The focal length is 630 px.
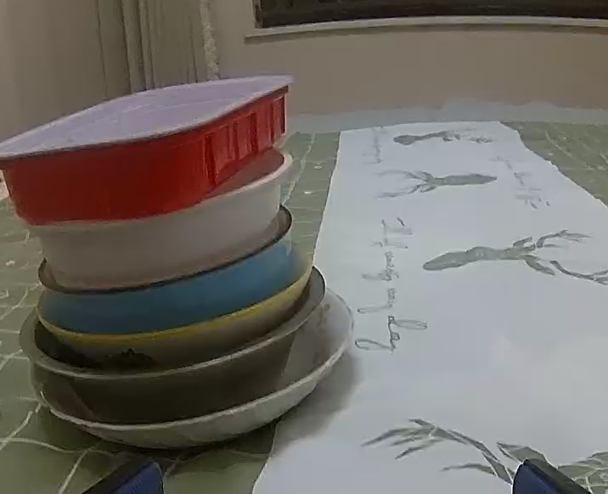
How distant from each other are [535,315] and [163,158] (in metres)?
0.268

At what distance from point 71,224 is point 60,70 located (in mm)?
2082

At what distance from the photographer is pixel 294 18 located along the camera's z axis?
2.391 m

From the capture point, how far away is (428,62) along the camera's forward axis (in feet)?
7.583

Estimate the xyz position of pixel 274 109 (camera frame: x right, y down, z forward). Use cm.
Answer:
(-1.5, -6.9, 31.3)

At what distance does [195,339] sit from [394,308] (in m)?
0.185

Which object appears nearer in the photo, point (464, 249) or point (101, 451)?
point (101, 451)

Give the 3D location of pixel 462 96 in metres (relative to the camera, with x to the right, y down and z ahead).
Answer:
(0.591, -0.580, 2.318)

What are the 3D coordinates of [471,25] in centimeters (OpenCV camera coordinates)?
(61.5, -84.5, 223.3)

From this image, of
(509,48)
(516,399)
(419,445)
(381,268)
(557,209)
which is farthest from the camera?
(509,48)

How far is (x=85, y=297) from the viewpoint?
290 millimetres

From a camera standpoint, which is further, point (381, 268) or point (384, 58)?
point (384, 58)

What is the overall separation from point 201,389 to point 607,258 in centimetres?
36.3

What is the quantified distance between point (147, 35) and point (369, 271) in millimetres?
2196

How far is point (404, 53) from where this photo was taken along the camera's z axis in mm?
2319

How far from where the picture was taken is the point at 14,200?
282mm

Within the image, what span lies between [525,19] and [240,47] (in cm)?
109.7

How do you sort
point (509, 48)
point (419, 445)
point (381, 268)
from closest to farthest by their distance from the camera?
point (419, 445) < point (381, 268) < point (509, 48)

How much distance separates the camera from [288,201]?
74.0 cm

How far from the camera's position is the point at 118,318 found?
286 millimetres

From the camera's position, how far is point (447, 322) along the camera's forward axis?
15.93 inches

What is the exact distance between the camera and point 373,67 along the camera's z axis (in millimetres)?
2356
